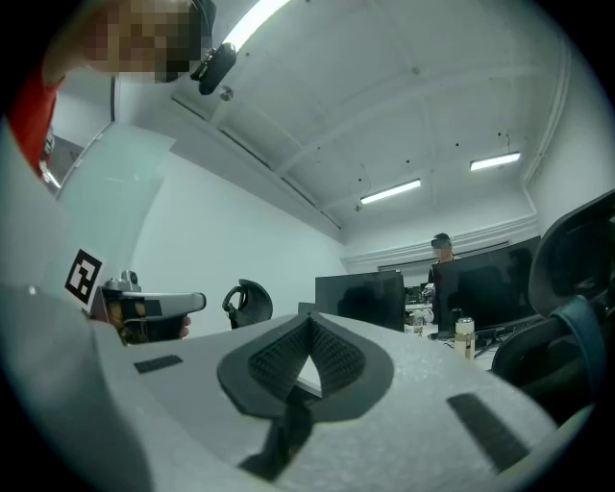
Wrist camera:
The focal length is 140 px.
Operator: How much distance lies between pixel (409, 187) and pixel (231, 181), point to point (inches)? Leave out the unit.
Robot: 122.4
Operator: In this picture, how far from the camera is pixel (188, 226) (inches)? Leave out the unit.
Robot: 58.3
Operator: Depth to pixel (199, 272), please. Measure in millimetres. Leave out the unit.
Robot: 1464
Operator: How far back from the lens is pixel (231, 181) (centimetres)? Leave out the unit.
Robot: 210.2
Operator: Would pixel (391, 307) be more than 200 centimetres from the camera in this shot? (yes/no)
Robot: no
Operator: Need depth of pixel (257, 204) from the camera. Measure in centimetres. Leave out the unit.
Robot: 240.3
